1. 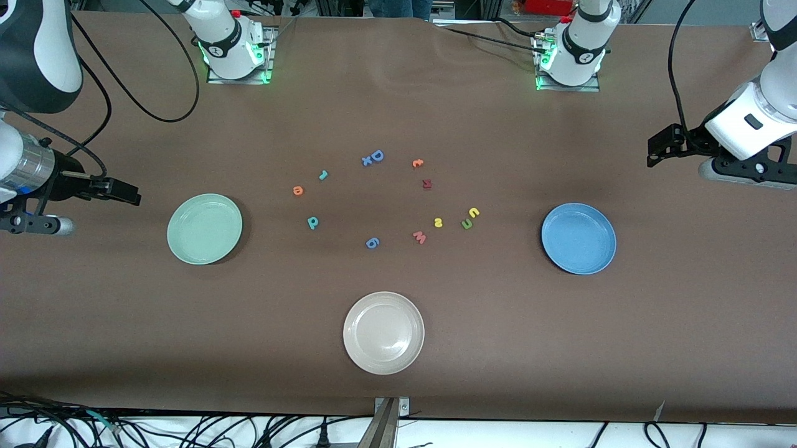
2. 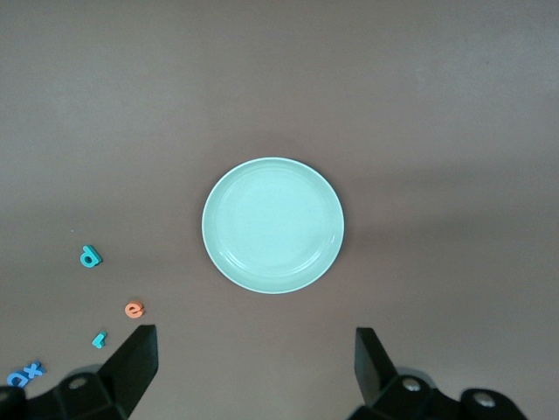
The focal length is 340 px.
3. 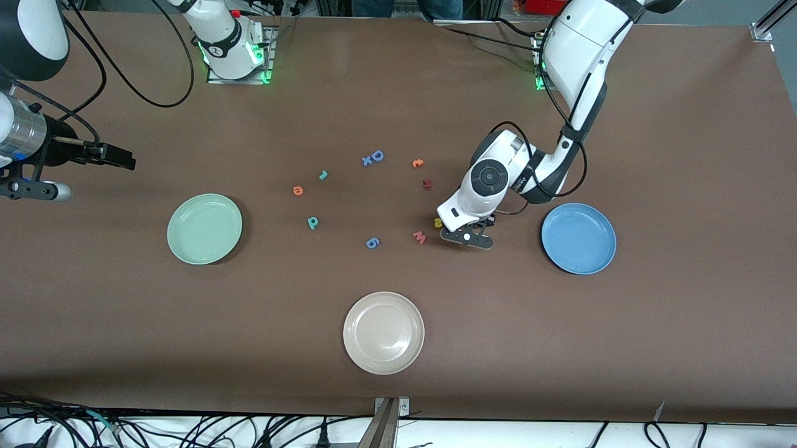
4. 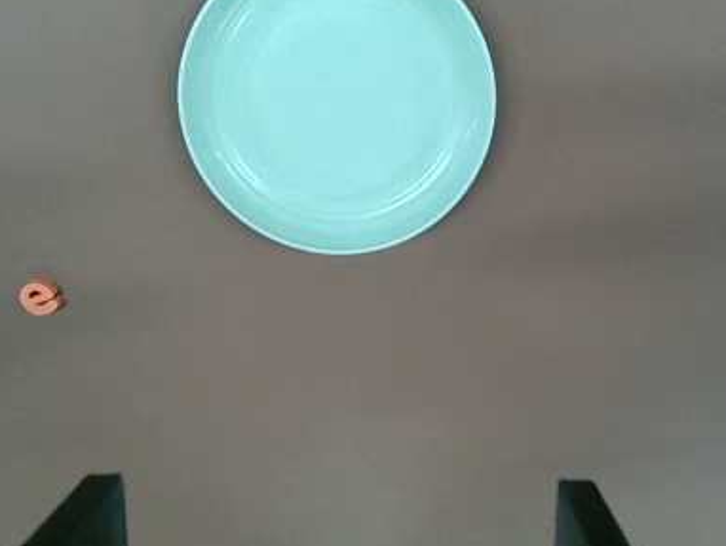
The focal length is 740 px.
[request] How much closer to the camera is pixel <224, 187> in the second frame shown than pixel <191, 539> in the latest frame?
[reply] 6.5 inches
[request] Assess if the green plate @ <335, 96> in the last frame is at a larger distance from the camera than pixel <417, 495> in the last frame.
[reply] no
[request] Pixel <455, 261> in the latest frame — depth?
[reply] around 20.5 inches
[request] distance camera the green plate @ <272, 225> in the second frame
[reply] around 19.4 inches
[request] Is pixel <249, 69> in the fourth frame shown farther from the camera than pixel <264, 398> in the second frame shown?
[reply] no
